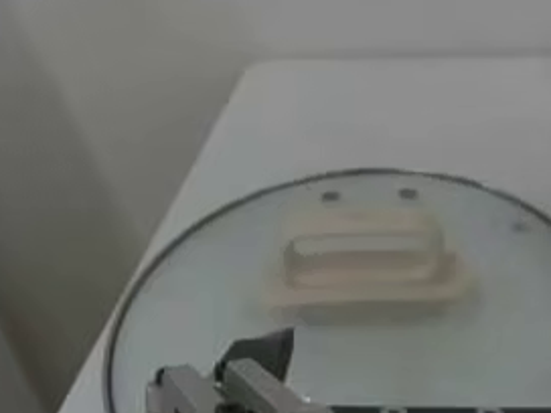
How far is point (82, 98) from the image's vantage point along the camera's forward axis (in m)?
0.732

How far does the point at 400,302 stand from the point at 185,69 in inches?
15.85

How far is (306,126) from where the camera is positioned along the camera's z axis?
55.7cm

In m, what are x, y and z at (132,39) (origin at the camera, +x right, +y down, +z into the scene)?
(-0.136, -0.164, 0.684)

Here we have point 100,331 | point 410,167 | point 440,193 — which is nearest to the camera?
point 440,193

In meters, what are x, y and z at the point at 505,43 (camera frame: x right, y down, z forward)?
(0.224, -0.159, 0.620)

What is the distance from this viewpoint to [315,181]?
0.482 meters

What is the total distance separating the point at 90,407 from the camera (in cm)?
36.1

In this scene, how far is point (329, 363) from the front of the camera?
0.354 meters

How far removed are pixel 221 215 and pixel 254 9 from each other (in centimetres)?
26.4

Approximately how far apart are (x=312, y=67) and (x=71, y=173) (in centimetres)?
31.4

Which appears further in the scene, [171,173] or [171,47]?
[171,173]

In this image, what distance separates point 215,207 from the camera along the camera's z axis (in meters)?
0.482

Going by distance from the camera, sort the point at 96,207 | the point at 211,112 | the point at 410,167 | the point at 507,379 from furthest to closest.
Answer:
the point at 96,207
the point at 211,112
the point at 410,167
the point at 507,379

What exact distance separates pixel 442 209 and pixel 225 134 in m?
0.205

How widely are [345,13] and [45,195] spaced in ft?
1.349

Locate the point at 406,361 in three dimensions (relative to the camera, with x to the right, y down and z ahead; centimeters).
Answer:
(6.9, 8.2, 34.7)

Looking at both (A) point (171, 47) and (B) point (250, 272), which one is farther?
(A) point (171, 47)

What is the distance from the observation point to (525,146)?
1.637 feet

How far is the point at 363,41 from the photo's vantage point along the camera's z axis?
2.121 feet

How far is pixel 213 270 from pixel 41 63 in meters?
0.396

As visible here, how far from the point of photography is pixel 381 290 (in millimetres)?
348

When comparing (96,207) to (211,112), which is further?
(96,207)
